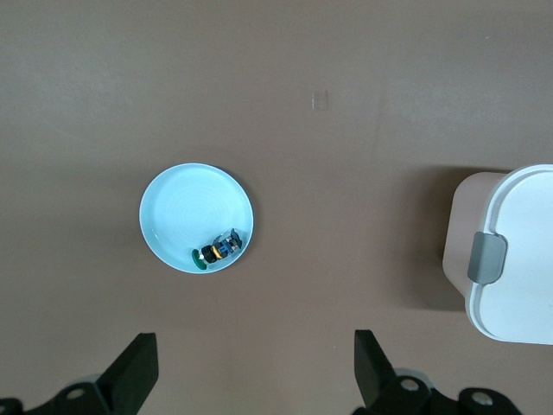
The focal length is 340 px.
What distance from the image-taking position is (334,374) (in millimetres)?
636

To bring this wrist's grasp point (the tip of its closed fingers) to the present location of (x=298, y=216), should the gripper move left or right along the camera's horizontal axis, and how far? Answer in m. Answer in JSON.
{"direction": "right", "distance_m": 0.043}

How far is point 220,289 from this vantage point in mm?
596

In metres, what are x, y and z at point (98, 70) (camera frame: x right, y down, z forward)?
(-0.280, -0.217, 0.512)

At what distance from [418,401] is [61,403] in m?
0.105

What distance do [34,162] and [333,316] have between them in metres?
0.573

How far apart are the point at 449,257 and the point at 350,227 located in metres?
0.168

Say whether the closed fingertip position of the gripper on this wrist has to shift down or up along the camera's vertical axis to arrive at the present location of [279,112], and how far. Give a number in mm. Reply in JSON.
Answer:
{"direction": "up", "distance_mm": 216}

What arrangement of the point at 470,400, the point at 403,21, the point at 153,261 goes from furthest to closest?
1. the point at 153,261
2. the point at 403,21
3. the point at 470,400

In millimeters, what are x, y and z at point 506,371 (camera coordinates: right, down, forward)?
(431, 303, 629)

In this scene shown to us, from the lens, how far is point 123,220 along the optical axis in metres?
0.569

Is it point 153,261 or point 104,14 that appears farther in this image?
point 153,261

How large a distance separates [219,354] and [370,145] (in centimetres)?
46.4

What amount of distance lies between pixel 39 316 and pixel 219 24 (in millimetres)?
601

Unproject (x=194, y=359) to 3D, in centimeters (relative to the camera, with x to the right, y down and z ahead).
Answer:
(-16.0, 28.0, 63.0)

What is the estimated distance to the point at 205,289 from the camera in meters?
0.597

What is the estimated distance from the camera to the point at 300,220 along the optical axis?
1.851ft

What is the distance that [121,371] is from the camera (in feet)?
0.385

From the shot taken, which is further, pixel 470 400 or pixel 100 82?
pixel 100 82

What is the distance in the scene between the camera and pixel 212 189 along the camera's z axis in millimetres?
554

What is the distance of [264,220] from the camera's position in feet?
1.854

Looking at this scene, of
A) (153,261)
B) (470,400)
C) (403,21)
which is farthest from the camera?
(153,261)

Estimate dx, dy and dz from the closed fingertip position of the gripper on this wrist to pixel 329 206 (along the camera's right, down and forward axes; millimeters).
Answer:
(94, -71, 394)

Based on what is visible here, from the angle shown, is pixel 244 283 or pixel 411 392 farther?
pixel 244 283

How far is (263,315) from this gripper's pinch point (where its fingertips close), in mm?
460

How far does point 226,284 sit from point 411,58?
47.4 centimetres

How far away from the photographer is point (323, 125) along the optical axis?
0.528 meters
